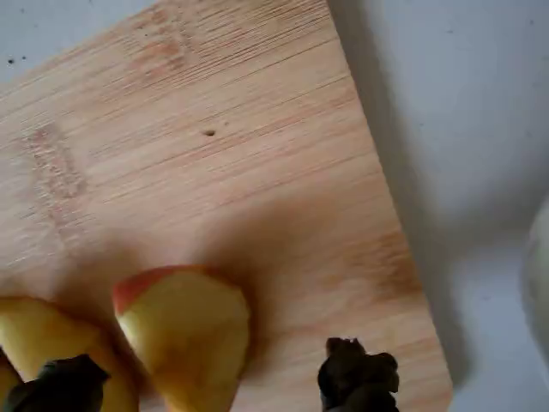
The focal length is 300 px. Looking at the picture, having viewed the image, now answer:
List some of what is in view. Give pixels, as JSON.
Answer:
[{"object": "cutting board", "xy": [214, 130]}]

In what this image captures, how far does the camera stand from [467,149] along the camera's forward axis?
10.2 centimetres

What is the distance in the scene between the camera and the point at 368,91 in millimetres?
99

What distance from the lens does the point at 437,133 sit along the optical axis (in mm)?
102

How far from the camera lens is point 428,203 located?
0.351 ft
